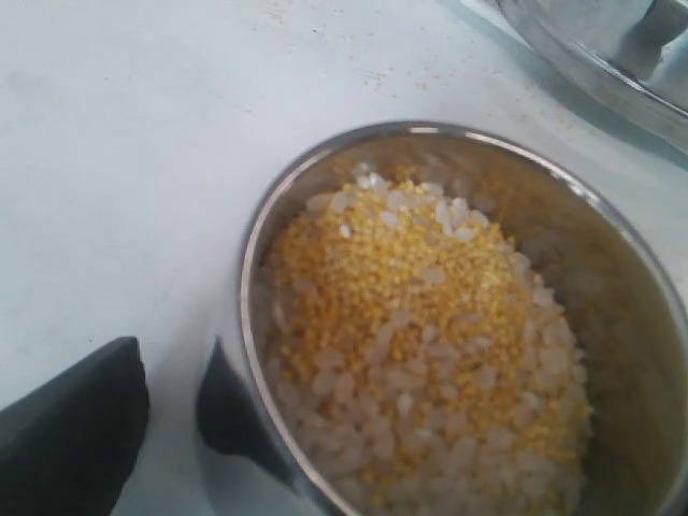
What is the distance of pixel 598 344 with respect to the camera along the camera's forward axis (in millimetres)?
92

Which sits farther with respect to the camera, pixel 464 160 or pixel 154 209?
pixel 154 209

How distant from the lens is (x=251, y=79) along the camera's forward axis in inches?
7.92

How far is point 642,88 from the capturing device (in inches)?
7.60

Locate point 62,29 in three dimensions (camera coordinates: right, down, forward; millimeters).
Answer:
(-101, -74, 193)

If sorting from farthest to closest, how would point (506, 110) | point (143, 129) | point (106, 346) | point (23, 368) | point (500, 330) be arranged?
point (506, 110) → point (143, 129) → point (23, 368) → point (106, 346) → point (500, 330)

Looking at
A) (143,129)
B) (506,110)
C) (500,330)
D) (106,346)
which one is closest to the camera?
(500,330)

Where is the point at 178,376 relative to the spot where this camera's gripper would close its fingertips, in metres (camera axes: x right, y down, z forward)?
(-0.044, 0.005, 0.020)

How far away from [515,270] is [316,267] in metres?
0.037

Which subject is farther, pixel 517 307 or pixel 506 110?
pixel 506 110

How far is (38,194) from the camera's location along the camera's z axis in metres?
0.157

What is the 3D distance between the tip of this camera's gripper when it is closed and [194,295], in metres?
0.055

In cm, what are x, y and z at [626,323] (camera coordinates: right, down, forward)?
(4.6, 1.5, 8.7)

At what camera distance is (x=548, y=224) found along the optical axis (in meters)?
0.096

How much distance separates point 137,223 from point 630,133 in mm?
197

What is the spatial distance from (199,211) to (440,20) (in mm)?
151

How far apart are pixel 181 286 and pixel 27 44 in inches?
4.29

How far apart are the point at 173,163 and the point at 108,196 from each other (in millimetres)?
23

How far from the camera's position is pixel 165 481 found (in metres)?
0.128

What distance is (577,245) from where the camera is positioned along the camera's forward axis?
0.305ft

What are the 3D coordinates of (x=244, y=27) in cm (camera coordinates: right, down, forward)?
(-4.0, -8.5, 21.8)

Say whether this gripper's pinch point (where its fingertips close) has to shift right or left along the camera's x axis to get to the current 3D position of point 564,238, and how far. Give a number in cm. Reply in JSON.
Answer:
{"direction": "right", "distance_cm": 3.8}

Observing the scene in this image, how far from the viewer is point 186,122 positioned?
0.598 feet

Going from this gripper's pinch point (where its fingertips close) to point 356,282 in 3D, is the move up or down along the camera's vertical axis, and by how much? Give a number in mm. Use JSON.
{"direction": "up", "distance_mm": 24}

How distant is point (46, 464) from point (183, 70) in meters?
0.148

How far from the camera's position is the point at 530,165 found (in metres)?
0.092

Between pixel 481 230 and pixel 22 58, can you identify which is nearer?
pixel 481 230
